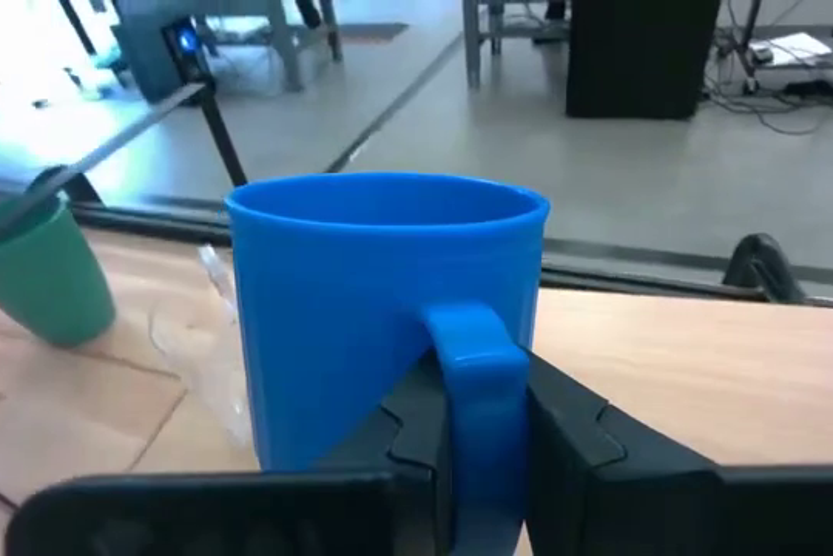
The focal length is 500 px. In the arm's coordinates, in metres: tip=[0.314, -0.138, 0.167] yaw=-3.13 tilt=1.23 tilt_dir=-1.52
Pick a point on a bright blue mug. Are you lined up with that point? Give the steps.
Bright blue mug: at (389, 309)
Spot straight below the gripper: (489, 361)
Error right in the image ≈ -0.019 m
Error up in the image ≈ 0.002 m
Image right, in the arm's axes = (cos(yaw), sin(yaw)) = (cos(-3.13), sin(-3.13)) = (-1.000, -0.012)
Image up, in the arm's axes = (-sin(yaw), cos(yaw)) = (0.012, -1.000)
Move = error right · image right + error up · image up = -0.019 · (-1.000, -0.012) + 0.002 · (0.012, -1.000) = (0.019, -0.002) m
Goal = tip + move = (0.314, -0.138) + (0.019, -0.002) = (0.333, -0.140) m
Length of the move = √(0.019² + (-0.002)²) = 0.019 m
Lined up (within 0.02 m)? 0.019 < 0.02, so yes
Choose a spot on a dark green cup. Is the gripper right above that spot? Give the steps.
Dark green cup: at (42, 271)
Spot straight below the gripper: (489, 361)
Error right in the image ≈ -0.301 m
Error up in the image ≈ 0.194 m
Image right, in the arm's axes = (cos(yaw), sin(yaw)) = (cos(-3.13), sin(-3.13)) = (-1.000, -0.012)
Image up, in the arm's axes = (-sin(yaw), cos(yaw)) = (0.012, -1.000)
Move = error right · image right + error up · image up = -0.301 · (-1.000, -0.012) + 0.194 · (0.012, -1.000) = (0.303, -0.190) m
Goal = tip + move = (0.314, -0.138) + (0.303, -0.190) = (0.617, -0.328) m
Length of the move = √(0.303² + (-0.190)²) = 0.358 m
Lined up (within 0.02 m)? 0.358 ≥ 0.02, so no
